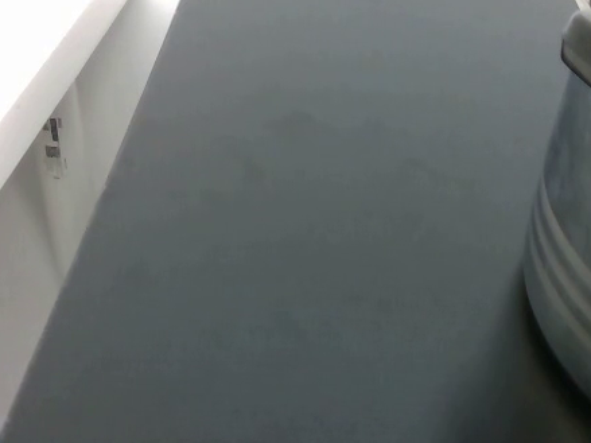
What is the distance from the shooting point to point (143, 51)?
703 millimetres

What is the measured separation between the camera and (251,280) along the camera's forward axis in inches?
12.84

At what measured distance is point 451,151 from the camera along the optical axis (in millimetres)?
418

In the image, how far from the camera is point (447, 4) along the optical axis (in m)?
0.560

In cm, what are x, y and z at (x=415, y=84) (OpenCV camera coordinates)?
(6.8, -7.8, 46.9)

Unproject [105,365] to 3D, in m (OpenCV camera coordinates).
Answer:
(-0.066, 0.050, 0.286)

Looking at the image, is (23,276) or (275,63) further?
(23,276)

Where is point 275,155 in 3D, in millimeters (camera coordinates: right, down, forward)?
(-10, -32, 397)

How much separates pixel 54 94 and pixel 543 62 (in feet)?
0.994

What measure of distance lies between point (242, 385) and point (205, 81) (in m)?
0.213

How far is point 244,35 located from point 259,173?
0.140 meters

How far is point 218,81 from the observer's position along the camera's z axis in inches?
17.70

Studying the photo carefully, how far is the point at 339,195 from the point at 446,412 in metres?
0.128

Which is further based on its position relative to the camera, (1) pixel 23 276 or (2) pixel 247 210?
(1) pixel 23 276

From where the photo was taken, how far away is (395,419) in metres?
0.279

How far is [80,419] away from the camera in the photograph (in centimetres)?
26.7

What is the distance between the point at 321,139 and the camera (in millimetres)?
413

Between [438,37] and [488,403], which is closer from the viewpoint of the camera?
[488,403]

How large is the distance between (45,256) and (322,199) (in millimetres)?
526

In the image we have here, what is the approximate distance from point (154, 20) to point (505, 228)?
0.415 meters

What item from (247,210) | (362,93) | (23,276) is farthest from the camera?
(23,276)

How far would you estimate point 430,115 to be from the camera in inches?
17.48

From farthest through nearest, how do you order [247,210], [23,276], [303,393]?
[23,276]
[247,210]
[303,393]
